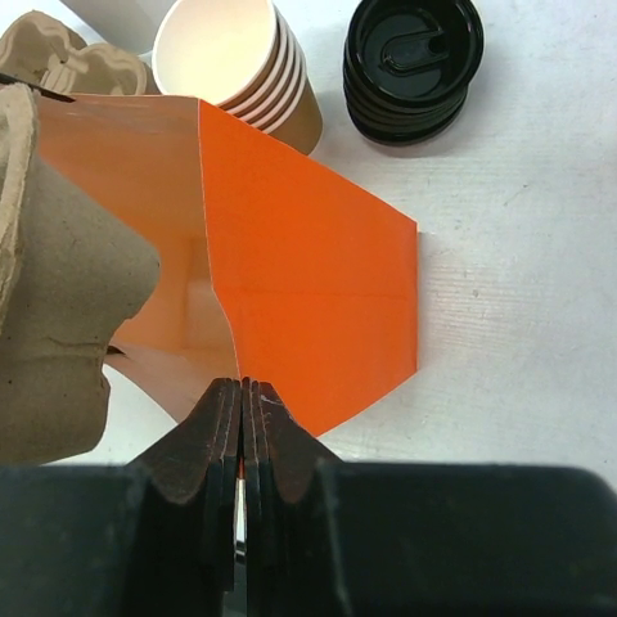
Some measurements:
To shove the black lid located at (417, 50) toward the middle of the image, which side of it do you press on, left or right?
right
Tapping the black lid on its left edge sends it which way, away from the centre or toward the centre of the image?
away from the centre
